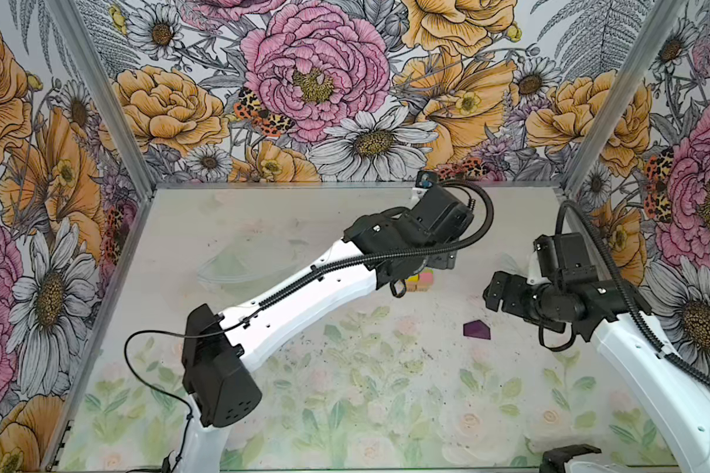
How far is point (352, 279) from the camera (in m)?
0.508
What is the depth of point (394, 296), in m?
0.642
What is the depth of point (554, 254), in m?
0.635
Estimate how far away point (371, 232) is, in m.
0.544
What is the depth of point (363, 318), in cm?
97.8
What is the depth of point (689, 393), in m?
0.452
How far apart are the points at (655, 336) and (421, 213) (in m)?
0.292
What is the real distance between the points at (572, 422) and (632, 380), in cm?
41.0
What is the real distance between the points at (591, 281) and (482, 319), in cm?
37.8
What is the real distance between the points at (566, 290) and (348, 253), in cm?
31.3
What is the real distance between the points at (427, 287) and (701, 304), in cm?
51.1
